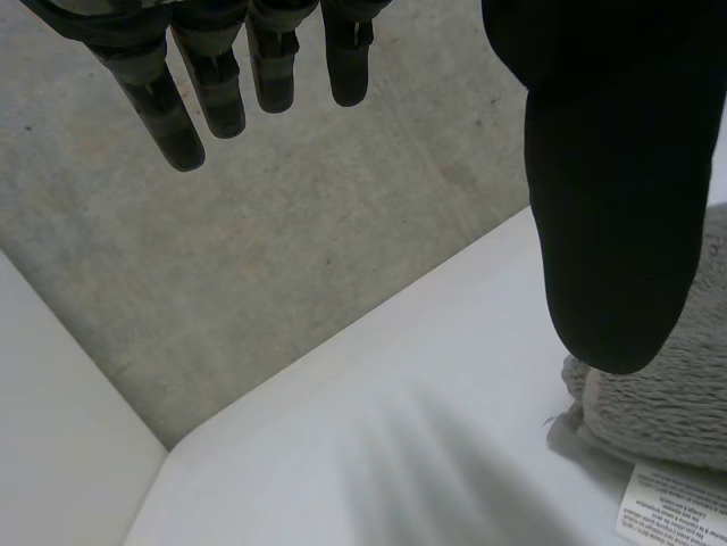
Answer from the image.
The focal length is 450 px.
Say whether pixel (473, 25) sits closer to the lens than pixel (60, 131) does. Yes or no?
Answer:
no
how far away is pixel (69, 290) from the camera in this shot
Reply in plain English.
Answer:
About 607 mm.
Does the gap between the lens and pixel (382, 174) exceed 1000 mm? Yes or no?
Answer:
no
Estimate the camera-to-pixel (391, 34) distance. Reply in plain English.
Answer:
It's 649 mm away.
